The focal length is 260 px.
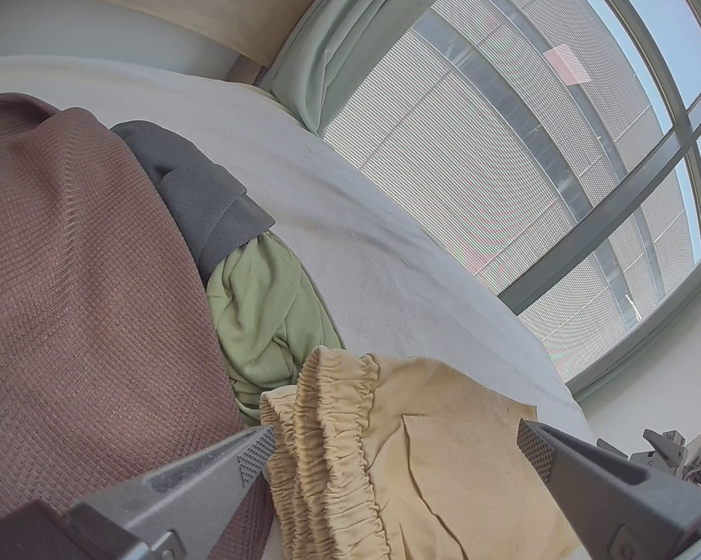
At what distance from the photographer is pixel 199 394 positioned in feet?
0.337

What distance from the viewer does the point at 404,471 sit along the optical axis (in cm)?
12.6

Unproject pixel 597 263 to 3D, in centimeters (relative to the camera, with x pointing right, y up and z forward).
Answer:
(140.2, 11.9, 109.4)

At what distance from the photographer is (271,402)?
11.9 centimetres

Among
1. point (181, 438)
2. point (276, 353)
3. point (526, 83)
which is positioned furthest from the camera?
point (526, 83)

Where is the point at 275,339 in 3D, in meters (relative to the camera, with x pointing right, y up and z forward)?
(-0.045, -0.034, 0.150)

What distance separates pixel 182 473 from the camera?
0.049 metres

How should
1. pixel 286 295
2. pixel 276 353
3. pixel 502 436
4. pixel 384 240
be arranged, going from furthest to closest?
pixel 384 240 > pixel 502 436 > pixel 286 295 > pixel 276 353

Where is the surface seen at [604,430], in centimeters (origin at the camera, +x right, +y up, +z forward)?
(171.3, -103.3, 108.8)

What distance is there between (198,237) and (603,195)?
5.856ft

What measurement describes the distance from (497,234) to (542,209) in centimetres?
28.3

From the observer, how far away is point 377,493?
9.5 centimetres

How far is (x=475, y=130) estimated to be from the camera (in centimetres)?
97.6

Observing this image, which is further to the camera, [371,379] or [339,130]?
[339,130]

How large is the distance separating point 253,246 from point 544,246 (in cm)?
156.2

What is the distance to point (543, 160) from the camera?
0.987 m

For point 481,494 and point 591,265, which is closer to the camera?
point 481,494

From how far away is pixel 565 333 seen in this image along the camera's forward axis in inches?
52.00

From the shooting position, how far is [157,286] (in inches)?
4.33

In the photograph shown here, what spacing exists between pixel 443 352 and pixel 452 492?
226 millimetres

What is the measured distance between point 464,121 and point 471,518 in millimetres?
1272

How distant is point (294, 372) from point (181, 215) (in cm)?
11.5

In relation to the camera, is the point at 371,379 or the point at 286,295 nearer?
the point at 371,379
